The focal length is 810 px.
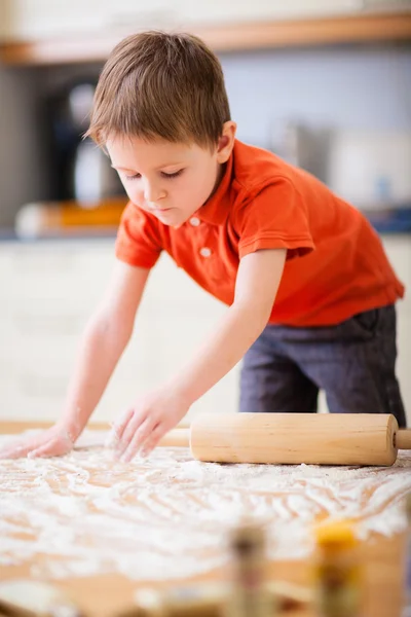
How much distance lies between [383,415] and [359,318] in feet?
1.40

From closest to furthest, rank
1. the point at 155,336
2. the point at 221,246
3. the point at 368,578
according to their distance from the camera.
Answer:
the point at 368,578 → the point at 221,246 → the point at 155,336

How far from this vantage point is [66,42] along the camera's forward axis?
2729 millimetres

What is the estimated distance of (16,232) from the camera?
259cm

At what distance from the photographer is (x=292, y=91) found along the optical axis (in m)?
2.85

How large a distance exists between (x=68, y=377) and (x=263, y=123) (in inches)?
44.9

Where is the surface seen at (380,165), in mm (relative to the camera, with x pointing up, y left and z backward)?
(475, -581, -2680)

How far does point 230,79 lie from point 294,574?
8.35 ft

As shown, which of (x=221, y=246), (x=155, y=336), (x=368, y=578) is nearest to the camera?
(x=368, y=578)

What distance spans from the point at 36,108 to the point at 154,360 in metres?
1.19

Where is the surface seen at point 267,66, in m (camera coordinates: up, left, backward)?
(0.86, -0.22, -2.86)

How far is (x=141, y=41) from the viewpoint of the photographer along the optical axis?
1.02 metres

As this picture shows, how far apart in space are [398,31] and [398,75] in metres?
0.25

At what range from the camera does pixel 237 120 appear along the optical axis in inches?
116

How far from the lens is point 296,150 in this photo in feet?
8.83

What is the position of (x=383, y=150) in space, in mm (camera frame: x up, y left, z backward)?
(526, -594, -2693)

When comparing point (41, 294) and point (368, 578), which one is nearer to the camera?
point (368, 578)

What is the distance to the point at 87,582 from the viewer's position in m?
0.57

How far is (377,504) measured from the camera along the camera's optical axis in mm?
731

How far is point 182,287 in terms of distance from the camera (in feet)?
7.90

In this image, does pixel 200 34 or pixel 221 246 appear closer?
pixel 221 246

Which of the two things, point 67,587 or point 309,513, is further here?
point 309,513

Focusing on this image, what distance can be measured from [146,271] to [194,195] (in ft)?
0.87
